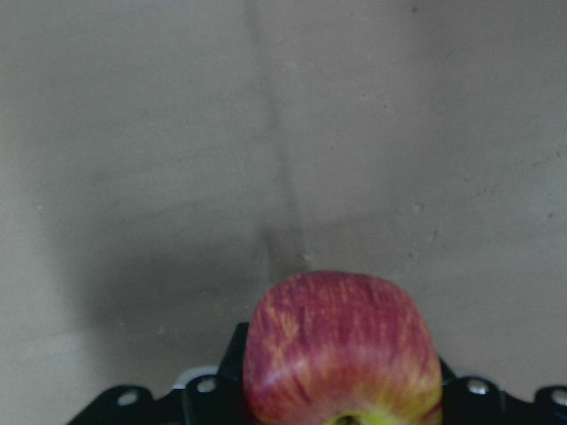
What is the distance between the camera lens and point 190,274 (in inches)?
7.26

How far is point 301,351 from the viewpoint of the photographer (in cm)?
10.4

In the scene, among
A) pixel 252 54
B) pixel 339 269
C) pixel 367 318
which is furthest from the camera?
pixel 339 269

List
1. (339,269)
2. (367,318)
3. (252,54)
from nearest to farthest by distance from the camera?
1. (367,318)
2. (252,54)
3. (339,269)

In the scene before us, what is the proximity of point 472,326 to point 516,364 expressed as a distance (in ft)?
0.10

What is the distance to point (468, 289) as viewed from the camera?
0.19 meters

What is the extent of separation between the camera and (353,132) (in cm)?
17.1

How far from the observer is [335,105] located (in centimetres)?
16.9

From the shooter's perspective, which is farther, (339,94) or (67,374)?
(67,374)

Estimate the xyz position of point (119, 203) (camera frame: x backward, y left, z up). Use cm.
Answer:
(-17.7, 7.4, 0.4)

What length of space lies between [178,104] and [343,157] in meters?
0.07

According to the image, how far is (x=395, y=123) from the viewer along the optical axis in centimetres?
17.0

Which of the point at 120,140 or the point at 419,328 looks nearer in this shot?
the point at 419,328

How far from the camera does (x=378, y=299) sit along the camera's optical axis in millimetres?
115

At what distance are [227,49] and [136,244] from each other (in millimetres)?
91

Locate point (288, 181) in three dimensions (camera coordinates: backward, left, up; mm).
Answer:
(-175, 1, 13)

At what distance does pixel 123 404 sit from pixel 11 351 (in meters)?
0.13

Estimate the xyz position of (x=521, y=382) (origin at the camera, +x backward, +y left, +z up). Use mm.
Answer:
(-198, -111, -82)

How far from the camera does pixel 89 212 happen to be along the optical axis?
178 mm

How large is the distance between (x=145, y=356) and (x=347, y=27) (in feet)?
0.56

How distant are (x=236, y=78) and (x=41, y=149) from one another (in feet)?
0.29

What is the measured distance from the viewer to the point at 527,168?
0.17 meters

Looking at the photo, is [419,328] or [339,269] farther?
[339,269]
